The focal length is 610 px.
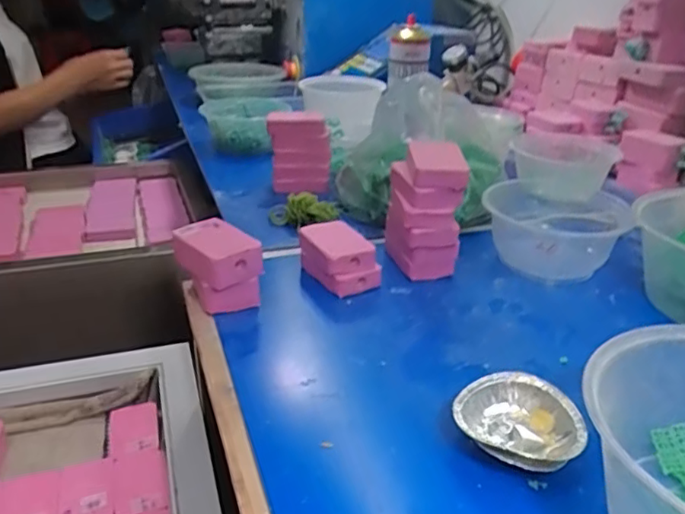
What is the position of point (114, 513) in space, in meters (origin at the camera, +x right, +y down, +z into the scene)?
(-0.194, 0.218, 0.515)

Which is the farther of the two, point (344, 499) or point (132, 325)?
point (132, 325)

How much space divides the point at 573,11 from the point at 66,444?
1036 millimetres

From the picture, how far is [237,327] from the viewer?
474 mm

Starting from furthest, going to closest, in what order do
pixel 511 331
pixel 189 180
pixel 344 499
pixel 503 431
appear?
pixel 189 180
pixel 511 331
pixel 503 431
pixel 344 499

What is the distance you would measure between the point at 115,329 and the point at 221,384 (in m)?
0.442

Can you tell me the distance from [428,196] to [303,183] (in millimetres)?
279

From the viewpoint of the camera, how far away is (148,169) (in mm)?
1077

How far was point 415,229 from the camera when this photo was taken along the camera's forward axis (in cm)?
51.6

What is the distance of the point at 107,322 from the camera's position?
79.0 centimetres

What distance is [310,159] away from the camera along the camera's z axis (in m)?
0.746

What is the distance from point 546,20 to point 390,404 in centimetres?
93.4

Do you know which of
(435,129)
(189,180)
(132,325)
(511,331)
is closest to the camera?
(511,331)

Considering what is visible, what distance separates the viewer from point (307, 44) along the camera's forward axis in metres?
1.135

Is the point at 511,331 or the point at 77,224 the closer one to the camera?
the point at 511,331

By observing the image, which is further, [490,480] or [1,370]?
[1,370]

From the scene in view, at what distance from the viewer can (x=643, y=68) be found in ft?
2.561

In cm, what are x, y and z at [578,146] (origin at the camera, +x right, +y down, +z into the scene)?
(31.3, -14.7, 80.4)

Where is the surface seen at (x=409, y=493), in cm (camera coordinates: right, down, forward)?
(3.7, 13.0, 33.3)

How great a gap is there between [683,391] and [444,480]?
149 millimetres

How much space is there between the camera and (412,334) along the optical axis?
47.1 centimetres

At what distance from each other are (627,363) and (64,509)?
0.457m

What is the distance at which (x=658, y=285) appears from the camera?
0.507 metres
